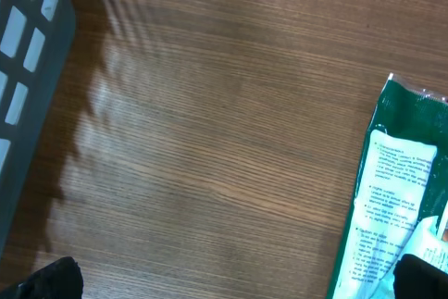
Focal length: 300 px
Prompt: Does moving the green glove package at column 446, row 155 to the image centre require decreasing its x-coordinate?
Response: yes

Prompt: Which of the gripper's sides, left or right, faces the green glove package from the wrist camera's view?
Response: right

